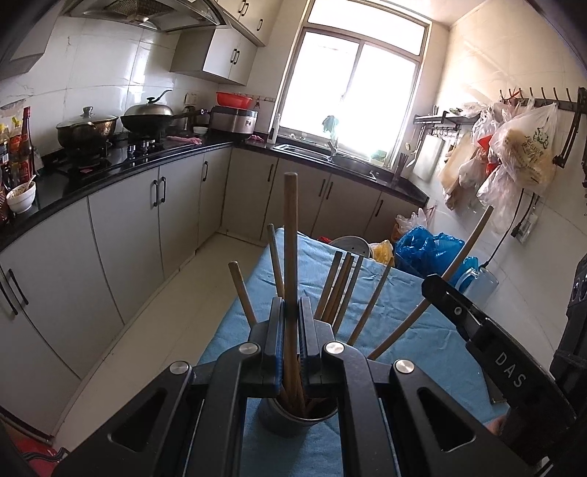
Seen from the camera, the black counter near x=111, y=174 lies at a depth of 0.58 metres.
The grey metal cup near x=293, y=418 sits 0.16 metres from the camera.
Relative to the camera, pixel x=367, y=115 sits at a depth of 1.71 metres.
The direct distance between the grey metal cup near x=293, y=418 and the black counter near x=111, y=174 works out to 0.87 metres.
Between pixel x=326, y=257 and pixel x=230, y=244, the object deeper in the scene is pixel x=230, y=244.
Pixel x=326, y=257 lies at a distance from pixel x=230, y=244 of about 1.29 metres.
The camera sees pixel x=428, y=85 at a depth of 1.34 metres.
